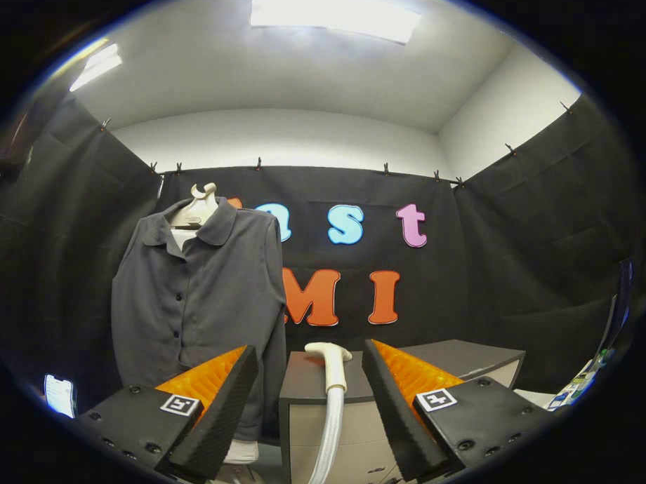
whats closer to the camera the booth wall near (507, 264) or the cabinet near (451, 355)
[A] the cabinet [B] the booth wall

A

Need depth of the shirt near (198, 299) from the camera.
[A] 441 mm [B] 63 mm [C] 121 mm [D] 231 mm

A

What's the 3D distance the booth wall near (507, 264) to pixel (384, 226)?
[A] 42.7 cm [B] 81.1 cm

B

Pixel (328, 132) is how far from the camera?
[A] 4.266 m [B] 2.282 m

B

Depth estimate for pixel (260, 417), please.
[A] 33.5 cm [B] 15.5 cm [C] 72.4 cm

A

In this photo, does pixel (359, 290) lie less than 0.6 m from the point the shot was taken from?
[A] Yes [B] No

B

